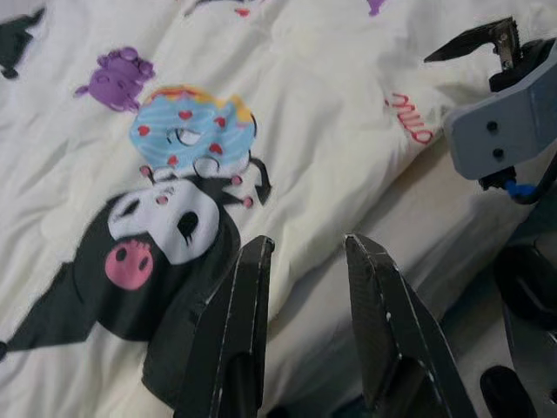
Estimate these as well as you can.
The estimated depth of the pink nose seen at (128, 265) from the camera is 28.1 centimetres.
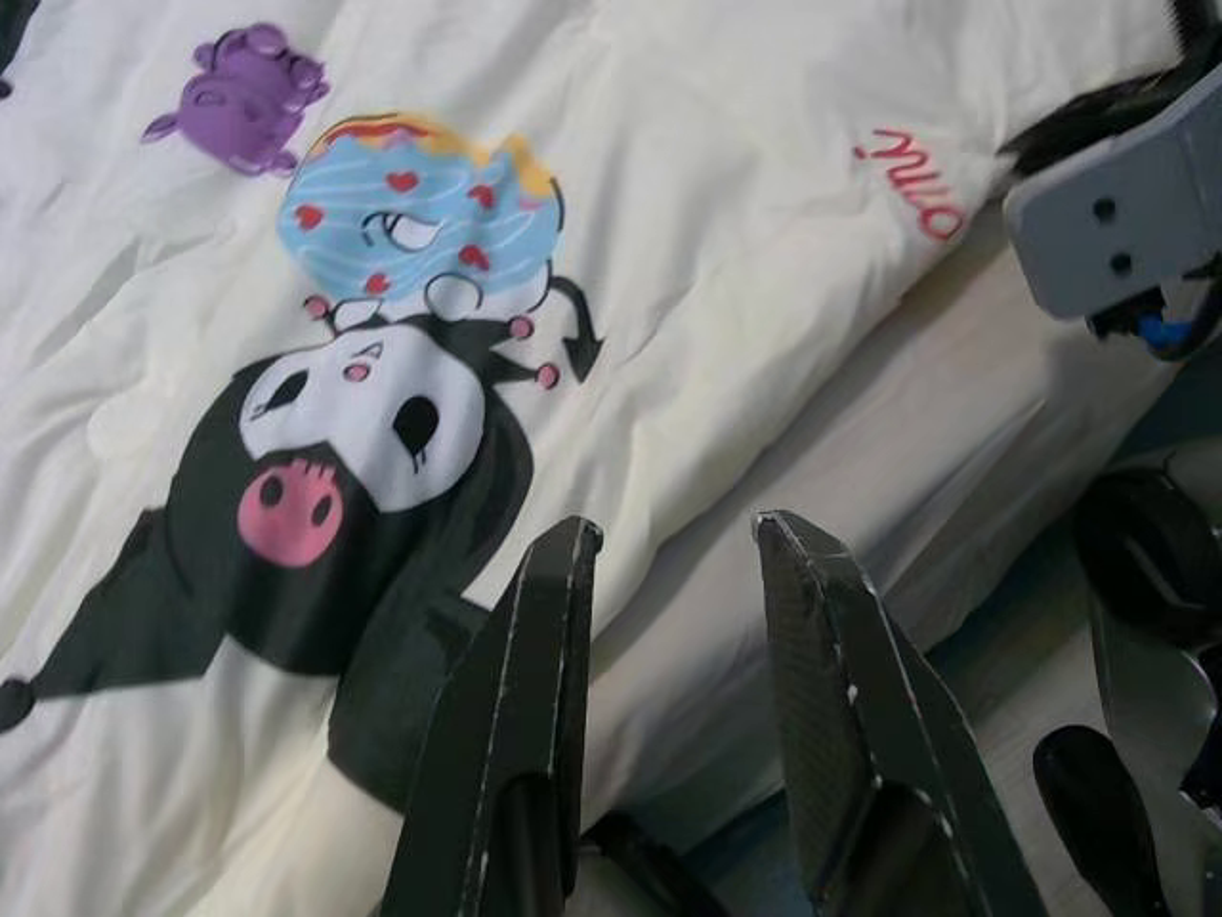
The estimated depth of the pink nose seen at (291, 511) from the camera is 27.9 centimetres.
